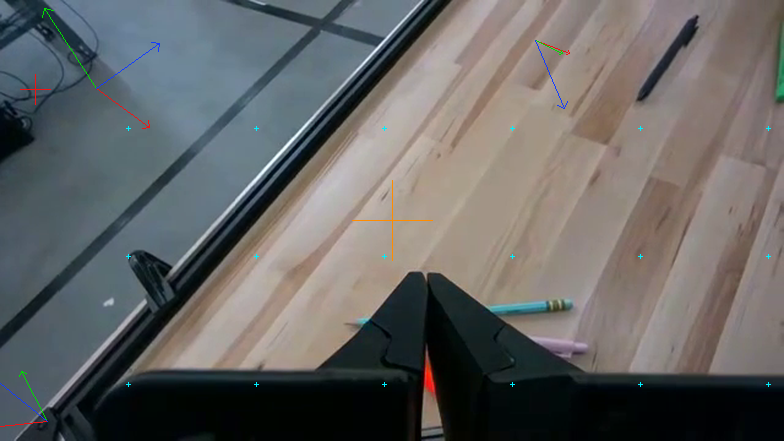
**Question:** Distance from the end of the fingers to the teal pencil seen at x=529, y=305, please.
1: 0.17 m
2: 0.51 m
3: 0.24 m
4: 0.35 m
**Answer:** 3

